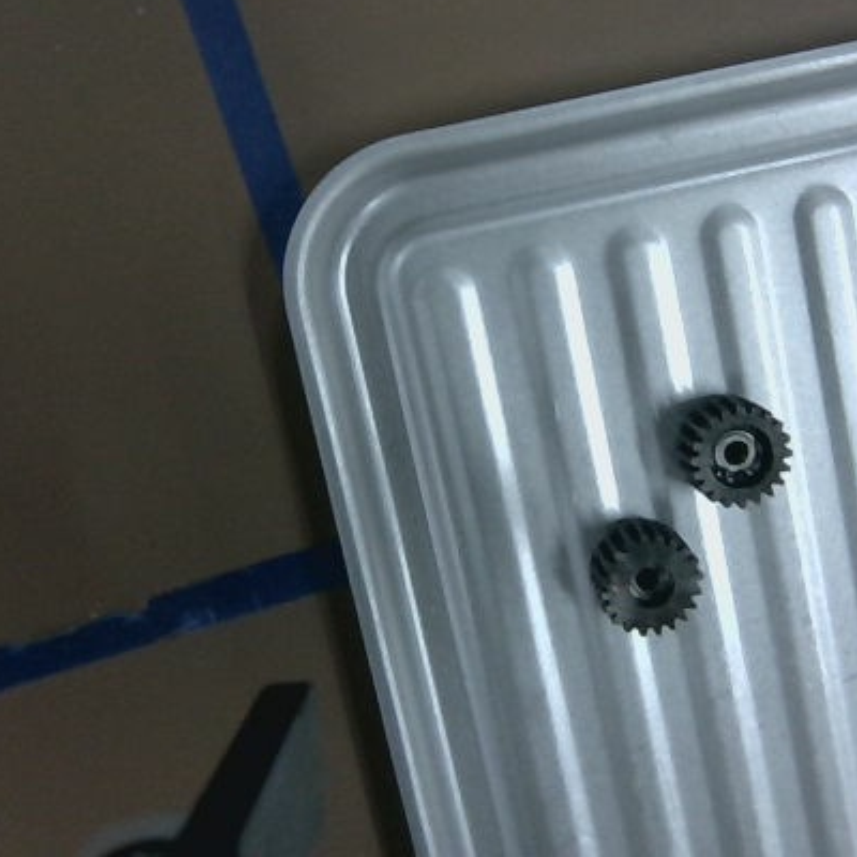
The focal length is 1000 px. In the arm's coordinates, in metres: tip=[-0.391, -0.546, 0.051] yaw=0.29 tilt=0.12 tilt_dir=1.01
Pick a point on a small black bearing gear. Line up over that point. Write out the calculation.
Small black bearing gear: at (648, 577)
Where the gripper would land: (575, 606)
Offset right in the image ≈ 0.015 m
Offset up in the image ≈ 0.007 m
Image right, in the arm's axes = (cos(yaw), sin(yaw)) = (cos(0.29), sin(0.29)) = (0.958, 0.286)
Image up, in the arm's axes = (-sin(yaw), cos(yaw)) = (-0.286, 0.958)
Move = offset right · image right + offset up · image up = 0.015 · (0.958, 0.286) + 0.007 · (-0.286, 0.958) = (0.012, 0.011) m
Goal = tip + move = (-0.391, -0.546) + (0.012, 0.011) = (-0.379, -0.535) m
Distance to move = √(0.012² + 0.011²) = 0.016 m
Already lined up (within 0.02 m)? 0.016 < 0.02, so yes
